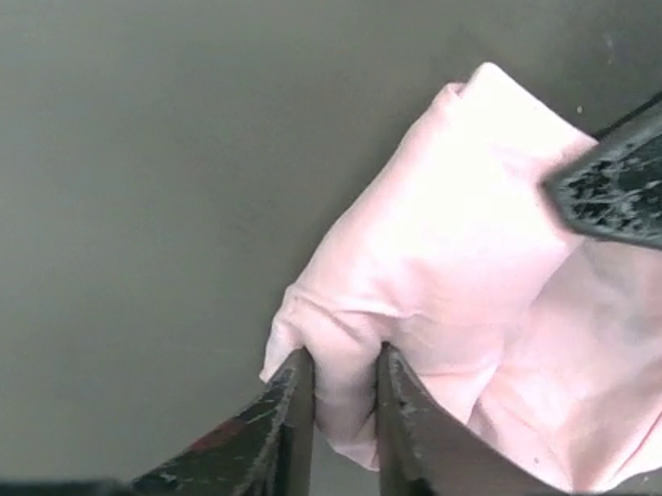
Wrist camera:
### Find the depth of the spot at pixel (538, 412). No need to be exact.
About 6 inches.

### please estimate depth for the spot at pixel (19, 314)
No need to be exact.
Looks like 5 inches.

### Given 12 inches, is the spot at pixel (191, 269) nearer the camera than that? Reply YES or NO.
YES

